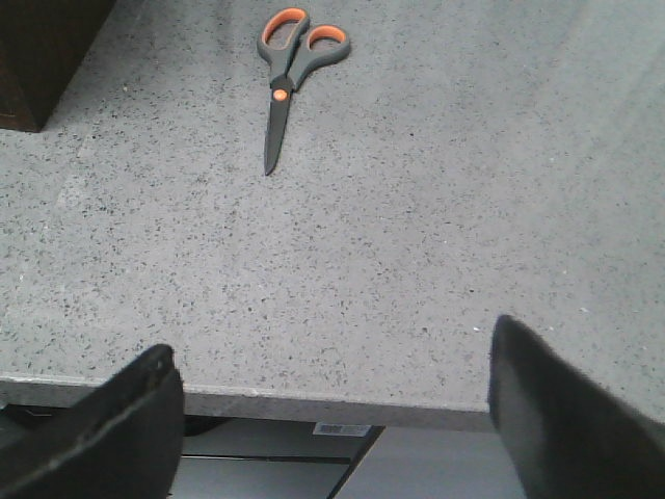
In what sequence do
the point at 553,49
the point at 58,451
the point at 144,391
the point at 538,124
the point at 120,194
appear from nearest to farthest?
the point at 58,451 → the point at 144,391 → the point at 120,194 → the point at 538,124 → the point at 553,49

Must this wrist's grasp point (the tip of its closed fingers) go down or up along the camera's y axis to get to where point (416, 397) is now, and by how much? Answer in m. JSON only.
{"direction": "down", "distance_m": 0.055}

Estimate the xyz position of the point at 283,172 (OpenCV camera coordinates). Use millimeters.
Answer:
(-33, -47, 364)

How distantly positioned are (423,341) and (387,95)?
0.736 feet

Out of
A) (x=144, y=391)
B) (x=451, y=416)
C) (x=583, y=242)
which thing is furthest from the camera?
(x=583, y=242)

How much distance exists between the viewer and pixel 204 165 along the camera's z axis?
35.7 cm

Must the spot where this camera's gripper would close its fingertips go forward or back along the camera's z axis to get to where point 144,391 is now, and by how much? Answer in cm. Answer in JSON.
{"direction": "back", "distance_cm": 2.3}

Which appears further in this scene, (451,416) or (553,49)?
(553,49)

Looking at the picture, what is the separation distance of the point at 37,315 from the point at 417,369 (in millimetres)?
209

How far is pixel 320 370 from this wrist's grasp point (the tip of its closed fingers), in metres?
0.170

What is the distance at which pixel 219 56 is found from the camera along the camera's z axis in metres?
0.431

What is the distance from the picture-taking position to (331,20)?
19.24 inches

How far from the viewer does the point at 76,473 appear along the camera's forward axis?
2.80 inches

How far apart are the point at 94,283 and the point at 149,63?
203 mm

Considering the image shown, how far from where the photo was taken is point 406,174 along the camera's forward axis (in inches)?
14.98

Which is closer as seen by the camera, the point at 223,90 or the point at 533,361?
the point at 533,361

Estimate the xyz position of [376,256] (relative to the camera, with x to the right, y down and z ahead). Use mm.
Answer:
(31, 12, 332)

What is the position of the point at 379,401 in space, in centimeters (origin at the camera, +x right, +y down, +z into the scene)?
(2.7, 8.8, 27.6)

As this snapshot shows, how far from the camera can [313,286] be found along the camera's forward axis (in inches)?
12.30

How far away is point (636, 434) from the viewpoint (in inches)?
2.88

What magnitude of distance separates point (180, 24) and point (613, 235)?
39.0 cm

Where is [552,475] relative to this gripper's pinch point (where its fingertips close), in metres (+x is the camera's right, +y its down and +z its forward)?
(0.035, 0.009, -0.028)

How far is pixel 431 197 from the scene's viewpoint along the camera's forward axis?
370 mm

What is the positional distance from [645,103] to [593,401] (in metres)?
0.492

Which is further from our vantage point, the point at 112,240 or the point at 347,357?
the point at 112,240

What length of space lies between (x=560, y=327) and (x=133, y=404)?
0.957 ft

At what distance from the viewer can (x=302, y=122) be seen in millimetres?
399
